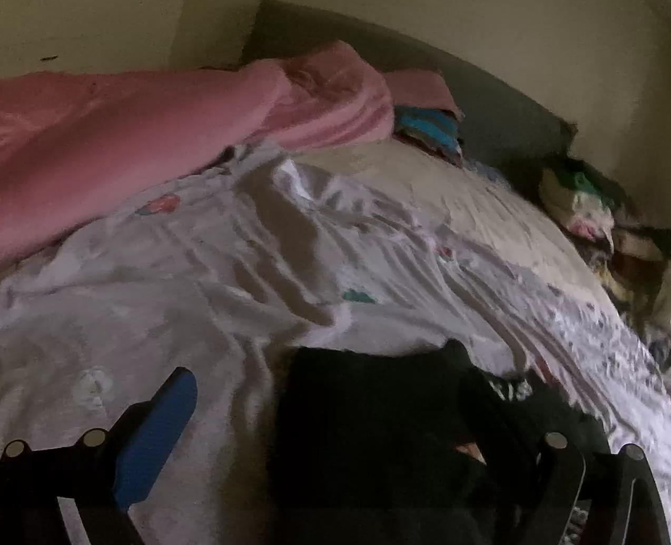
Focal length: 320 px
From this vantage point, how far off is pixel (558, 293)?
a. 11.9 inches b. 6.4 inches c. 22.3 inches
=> c
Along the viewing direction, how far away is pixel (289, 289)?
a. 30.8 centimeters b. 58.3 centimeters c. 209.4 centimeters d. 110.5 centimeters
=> a
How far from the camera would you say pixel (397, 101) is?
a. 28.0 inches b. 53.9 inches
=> b
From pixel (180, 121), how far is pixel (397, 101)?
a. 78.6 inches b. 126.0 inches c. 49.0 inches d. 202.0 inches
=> c
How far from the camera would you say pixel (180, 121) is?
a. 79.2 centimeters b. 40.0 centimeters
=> b
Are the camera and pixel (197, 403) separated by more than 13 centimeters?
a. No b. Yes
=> b
